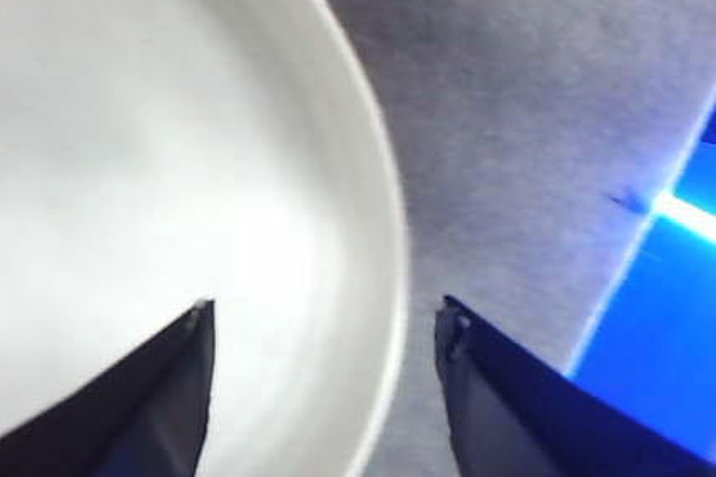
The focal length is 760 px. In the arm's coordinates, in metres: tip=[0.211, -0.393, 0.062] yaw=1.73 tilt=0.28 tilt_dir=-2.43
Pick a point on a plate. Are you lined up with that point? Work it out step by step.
Plate: pixel (82, 111)
Going straight down, the gripper lands at: (356, 261)
Gap right in the image ≈ -0.067 m
Gap up in the image ≈ 0.035 m
Image right, in the arm's axes = (cos(yaw), sin(yaw)) = (cos(1.73), sin(1.73)) = (-0.159, 0.987)
Image up, in the arm's axes = (-sin(yaw), cos(yaw)) = (-0.987, -0.159)
Move = gap right * image right + gap up * image up = -0.067 * (-0.159, 0.987) + 0.035 * (-0.987, -0.159) = (-0.024, -0.072) m
Goal = tip + move = (0.211, -0.393) + (-0.024, -0.072) = (0.187, -0.465) m
Length of the move = sqrt((-0.024)^2 + (-0.072)^2) = 0.076 m
Lined up (within 0.02 m)? 0.076 >= 0.02, so no
